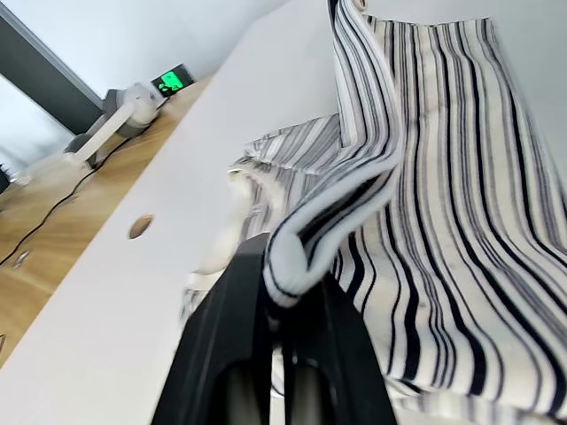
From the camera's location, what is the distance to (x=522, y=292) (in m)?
0.122

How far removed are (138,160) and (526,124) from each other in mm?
632

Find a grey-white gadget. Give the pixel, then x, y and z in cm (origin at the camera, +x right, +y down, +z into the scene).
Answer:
[111,119], at (-40.8, -25.2, 63.2)

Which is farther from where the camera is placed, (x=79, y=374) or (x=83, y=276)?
(x=83, y=276)

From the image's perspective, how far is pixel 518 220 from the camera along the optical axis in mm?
143

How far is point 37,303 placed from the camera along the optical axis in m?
0.410

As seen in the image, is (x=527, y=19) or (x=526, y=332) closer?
(x=526, y=332)

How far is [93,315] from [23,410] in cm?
11.2

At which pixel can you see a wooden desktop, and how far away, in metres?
(35, 275), 0.480 metres

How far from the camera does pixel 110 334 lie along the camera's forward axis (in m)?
0.278

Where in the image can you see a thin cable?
(53, 208)

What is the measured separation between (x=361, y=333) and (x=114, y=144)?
33.71 inches

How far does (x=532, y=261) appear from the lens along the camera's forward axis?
12.9 cm

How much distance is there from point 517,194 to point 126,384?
12.48 inches

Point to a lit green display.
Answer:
(174, 81)

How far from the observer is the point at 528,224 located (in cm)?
14.1

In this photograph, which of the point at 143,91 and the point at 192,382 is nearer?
the point at 192,382

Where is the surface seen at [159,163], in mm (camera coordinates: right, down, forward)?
(-234, -120, 505)

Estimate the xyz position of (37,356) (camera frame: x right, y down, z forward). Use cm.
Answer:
(-29.6, 15.5, 31.7)

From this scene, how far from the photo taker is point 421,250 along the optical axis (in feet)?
0.509

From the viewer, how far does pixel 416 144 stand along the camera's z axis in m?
0.214
